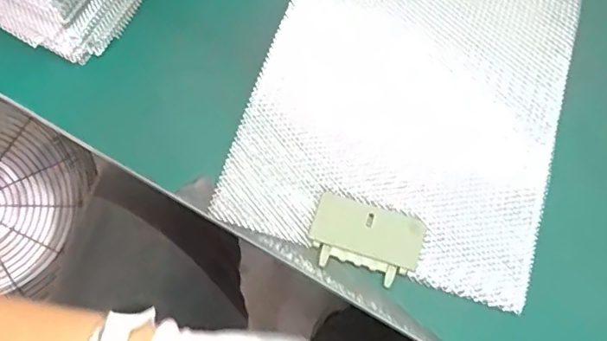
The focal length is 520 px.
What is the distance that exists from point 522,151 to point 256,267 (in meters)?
0.78

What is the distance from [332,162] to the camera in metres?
0.43

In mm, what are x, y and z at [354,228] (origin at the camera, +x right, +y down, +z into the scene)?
(40, 45, 407)

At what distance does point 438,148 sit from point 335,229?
109 mm

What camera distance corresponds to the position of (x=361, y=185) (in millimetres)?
418

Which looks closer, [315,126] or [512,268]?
[512,268]

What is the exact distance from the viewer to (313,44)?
1.492ft

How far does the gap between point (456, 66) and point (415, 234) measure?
156mm

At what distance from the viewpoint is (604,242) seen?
412 millimetres

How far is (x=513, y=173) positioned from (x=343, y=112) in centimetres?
14.5

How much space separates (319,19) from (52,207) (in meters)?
0.72

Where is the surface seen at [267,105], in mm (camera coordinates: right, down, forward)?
(-30, -55, 435)

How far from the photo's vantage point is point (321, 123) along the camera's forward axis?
0.44 metres

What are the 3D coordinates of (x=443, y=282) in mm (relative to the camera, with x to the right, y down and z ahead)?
(106, 85, 393)

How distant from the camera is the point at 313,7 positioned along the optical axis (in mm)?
467

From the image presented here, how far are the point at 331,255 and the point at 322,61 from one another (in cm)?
16.9

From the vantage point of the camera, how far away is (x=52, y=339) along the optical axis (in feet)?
1.17

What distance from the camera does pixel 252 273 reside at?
111.0 cm

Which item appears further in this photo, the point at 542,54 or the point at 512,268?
the point at 542,54

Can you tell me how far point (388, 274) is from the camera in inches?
15.55

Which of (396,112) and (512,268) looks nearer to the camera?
(512,268)
